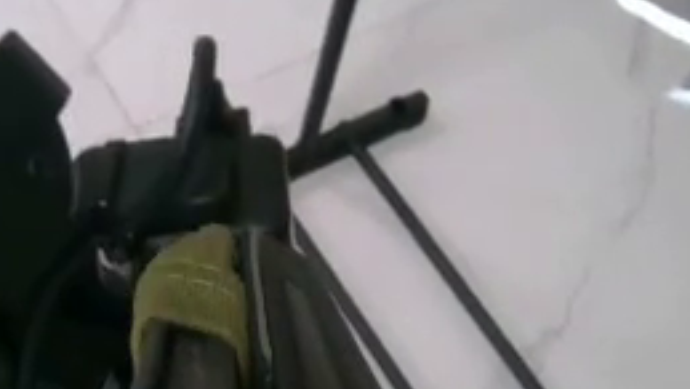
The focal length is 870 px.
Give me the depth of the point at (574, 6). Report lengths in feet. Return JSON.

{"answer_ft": 4.9}

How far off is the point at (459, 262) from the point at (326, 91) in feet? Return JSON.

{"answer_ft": 1.0}

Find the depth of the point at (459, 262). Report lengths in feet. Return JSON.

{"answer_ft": 3.9}

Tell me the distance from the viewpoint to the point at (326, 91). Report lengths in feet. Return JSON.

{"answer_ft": 3.6}

